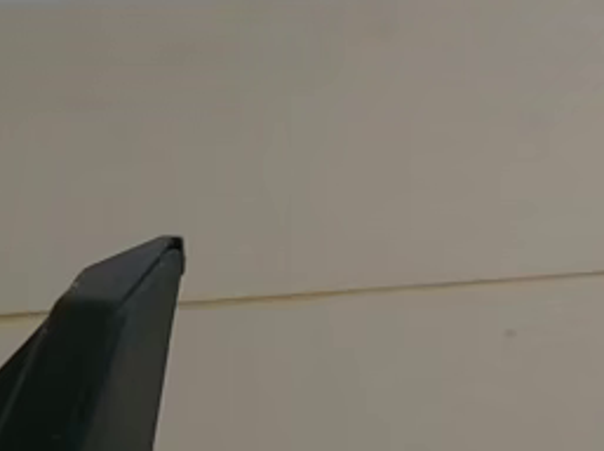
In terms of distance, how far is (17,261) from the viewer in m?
0.449

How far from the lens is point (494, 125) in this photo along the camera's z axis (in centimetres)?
56.7

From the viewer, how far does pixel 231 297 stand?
0.414 m

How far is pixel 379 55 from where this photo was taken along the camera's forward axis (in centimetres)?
68.4

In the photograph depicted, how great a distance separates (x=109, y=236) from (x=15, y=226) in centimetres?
5.2

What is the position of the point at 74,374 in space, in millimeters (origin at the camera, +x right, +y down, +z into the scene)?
(-22, 14, 91)

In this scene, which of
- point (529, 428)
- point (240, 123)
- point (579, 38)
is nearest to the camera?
point (529, 428)

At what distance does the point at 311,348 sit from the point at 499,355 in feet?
0.249

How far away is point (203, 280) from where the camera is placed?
0.426 meters

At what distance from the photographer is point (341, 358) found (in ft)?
1.224

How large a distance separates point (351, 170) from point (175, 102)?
0.510 feet

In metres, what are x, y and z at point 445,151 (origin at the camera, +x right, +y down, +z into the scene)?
(0.083, -0.043, 0.537)

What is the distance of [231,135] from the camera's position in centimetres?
56.9

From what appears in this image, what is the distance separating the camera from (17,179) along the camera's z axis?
529 millimetres

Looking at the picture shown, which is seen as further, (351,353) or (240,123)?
(240,123)

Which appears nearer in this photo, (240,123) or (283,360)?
(283,360)

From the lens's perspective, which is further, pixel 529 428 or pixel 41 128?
pixel 41 128

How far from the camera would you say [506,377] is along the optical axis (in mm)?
357

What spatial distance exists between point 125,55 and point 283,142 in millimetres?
202

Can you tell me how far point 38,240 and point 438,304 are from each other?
0.200 meters

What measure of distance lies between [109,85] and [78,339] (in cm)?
57.6

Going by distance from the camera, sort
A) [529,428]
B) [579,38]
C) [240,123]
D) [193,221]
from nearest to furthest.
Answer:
[529,428], [193,221], [240,123], [579,38]

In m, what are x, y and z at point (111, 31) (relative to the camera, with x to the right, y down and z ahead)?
(-0.151, -0.155, 0.755)
